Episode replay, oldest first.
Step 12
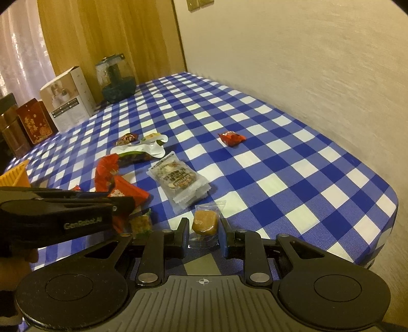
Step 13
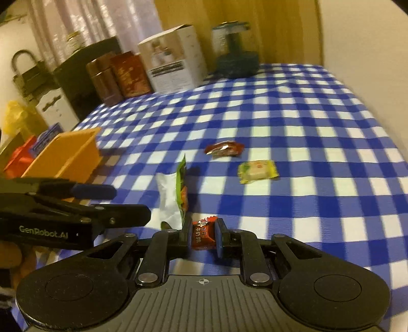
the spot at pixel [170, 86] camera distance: 51 centimeters.
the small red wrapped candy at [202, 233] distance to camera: 12 centimeters.
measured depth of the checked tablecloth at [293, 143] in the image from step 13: 25 centimeters.
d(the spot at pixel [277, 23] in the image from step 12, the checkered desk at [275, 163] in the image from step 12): 25 centimeters.
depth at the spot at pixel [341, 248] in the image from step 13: 14 centimeters.
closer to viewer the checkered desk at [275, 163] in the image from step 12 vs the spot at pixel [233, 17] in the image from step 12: The checkered desk at [275, 163] in the image from step 12.
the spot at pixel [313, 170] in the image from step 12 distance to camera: 22 centimeters.
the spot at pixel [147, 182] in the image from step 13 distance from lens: 27 centimeters.
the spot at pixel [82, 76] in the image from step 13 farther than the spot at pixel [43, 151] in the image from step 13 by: 37 centimeters.
